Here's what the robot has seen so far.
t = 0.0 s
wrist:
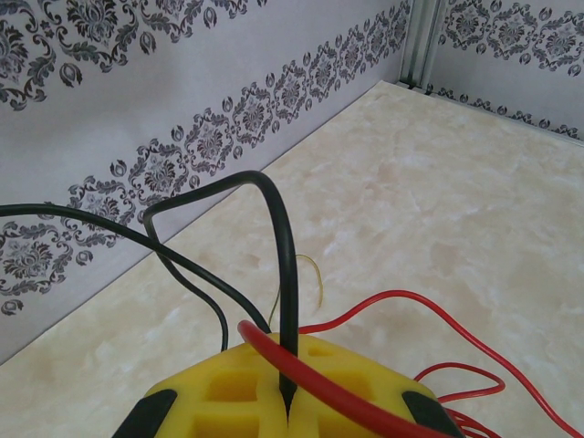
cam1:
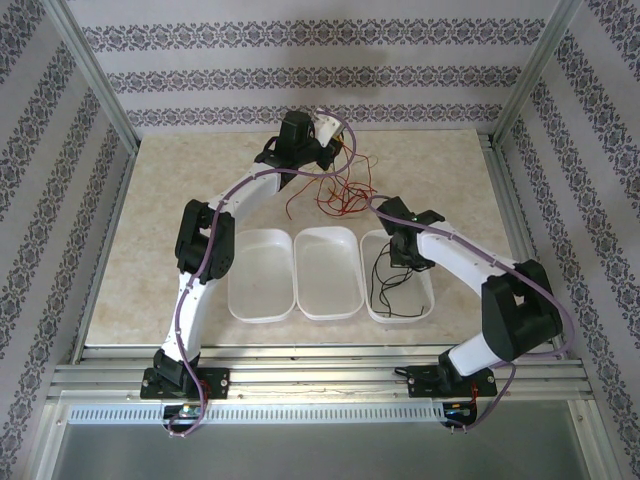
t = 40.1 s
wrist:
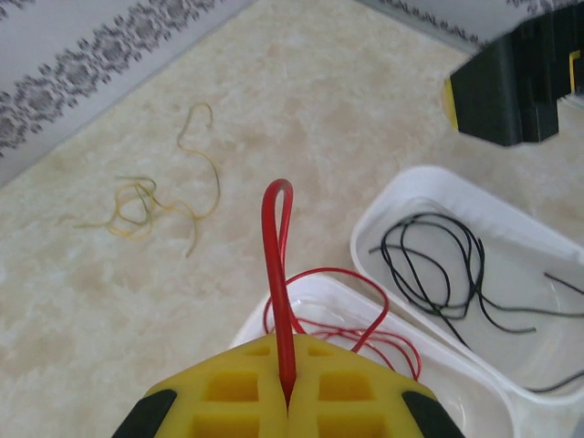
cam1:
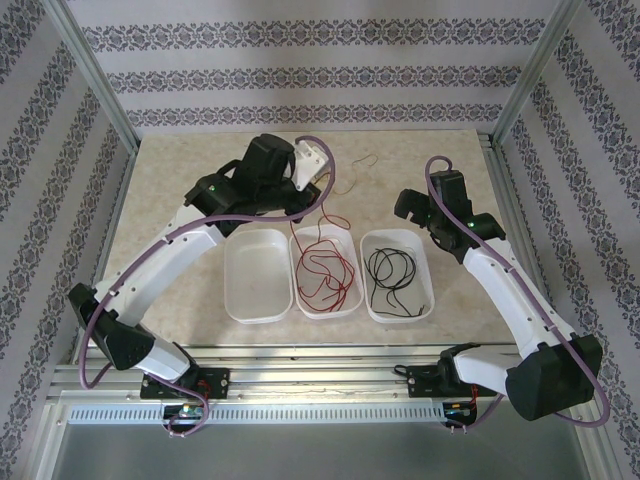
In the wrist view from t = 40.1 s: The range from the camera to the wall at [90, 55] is 489 millimeters.
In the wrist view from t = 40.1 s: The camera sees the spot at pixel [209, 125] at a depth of 529 millimeters.
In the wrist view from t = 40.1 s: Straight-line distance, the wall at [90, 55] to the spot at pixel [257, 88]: 236 millimeters.
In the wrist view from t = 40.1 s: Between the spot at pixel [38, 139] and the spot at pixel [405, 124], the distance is 521 millimeters.
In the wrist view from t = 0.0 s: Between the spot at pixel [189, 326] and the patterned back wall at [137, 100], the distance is 183 millimeters.
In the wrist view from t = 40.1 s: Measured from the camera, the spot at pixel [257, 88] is 555 millimeters away.
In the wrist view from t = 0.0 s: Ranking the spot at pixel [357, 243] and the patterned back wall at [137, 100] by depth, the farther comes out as the spot at pixel [357, 243].
